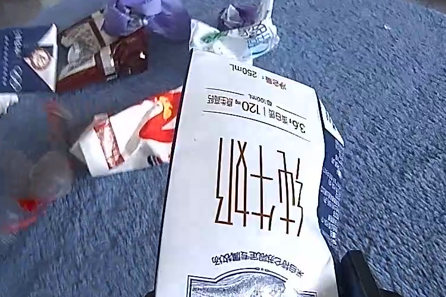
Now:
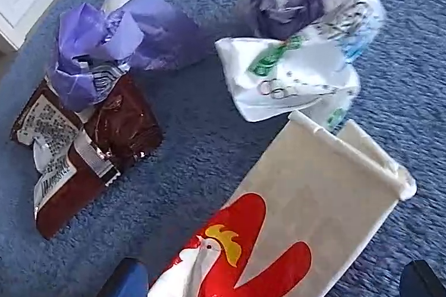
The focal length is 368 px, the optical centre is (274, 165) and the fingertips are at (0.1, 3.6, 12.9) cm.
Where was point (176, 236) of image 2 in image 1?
[141, 98]
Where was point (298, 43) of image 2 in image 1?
[226, 34]
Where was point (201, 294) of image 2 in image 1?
[146, 124]
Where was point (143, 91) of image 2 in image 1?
[148, 41]
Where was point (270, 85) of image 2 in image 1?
[206, 52]
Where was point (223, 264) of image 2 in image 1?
[161, 116]
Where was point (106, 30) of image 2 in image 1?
[143, 0]
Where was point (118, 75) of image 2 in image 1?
[140, 24]
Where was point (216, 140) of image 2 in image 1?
[174, 76]
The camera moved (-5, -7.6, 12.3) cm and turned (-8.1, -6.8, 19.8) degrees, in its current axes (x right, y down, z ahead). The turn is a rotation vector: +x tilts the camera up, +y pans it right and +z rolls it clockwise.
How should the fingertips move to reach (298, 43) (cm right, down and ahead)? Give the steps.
Same point in image 1: (226, 34)
Lens distortion: too large to triangulate
Depth by eye ≈ 12.3 cm
Right of the camera = (x − centre x) × depth ÷ focal length = (298 − 274) × 12.3 ÷ 368 = 0.8 cm
Down from the camera = (y − centre y) × depth ÷ focal length = (43 − 165) × 12.3 ÷ 368 = -4.1 cm
From the fingertips = (right, down, depth) − fingertips = (0.8, -4.1, 12.3) − (0.1, 3.6, 12.9) = (0.7, -7.7, -0.6) cm
Would closing now pinch that exact spot? no
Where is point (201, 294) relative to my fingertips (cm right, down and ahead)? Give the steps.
Same point in image 1: (146, 124)
Lens distortion: small
Without the rotation = (146, 124) rotated by (8.1, 6.8, -19.8) degrees = (176, 112)
Parallax in y = 112 − 294 = -182 px
Pixels from centre = 112 − 165 = -53 px
Depth = (focal length × move down − pixels from centre × move ahead) ÷ parallax = (368 × (-7.6) − (-53) × 12.3) ÷ (-182) = (-2796.8 − (-651.9)) ÷ (-182) = -2144.9 ÷ (-182) = 11.8 cm
Right of the camera ≈ -2.5 cm
Down from the camera ≈ 4.4 cm
From the fingertips = (right, down, depth) − fingertips = (-2.5, 4.4, 11.8) − (0.1, 3.6, 12.9) = (-2.6, 0.8, -1.1) cm
Would closing now pinch that exact spot? maybe
